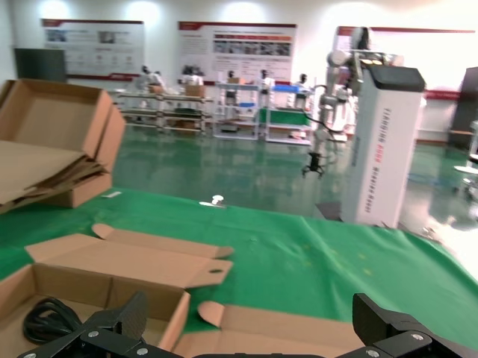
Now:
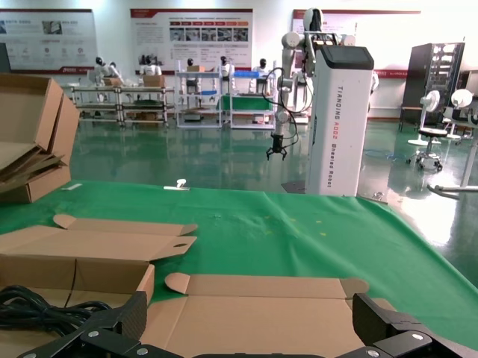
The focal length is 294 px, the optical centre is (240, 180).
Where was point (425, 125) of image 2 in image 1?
[476, 152]
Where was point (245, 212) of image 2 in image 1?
[282, 238]
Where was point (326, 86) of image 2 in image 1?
[371, 107]
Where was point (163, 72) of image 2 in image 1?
[204, 83]
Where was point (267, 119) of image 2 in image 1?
[303, 134]
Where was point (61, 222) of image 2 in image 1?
[99, 232]
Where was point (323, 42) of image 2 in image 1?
[371, 62]
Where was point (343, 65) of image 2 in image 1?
[391, 86]
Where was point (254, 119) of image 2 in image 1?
[290, 134]
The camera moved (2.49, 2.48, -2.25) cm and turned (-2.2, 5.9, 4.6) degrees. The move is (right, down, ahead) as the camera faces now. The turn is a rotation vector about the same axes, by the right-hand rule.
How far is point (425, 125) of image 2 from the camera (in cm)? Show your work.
Same point in image 1: (476, 152)
Lens distortion: small
Corrected for the turn = (476, 152) rotated by (2.2, -5.9, -4.6) degrees = (428, 127)
Disparity in x = 428 − 425 = 3 px, too small to triangulate
Estimated depth ≈ 468.0 cm
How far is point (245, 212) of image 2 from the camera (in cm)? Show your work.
Same point in image 1: (282, 238)
Lens distortion: small
Corrected for the turn = (282, 238) rotated by (2.2, -5.9, -4.6) degrees = (255, 224)
Disparity in y = 224 − 212 = 12 px
Pixels from centre = 224 − 180 = 44 px
Depth = (focal length × move down − pixels from centre × move ahead) / disparity = (294 × 2.48 − 44 × (-2.25)) / 12 = (729.12 − (-99)) / 12 = 828.12 / 12 = 69.0 cm
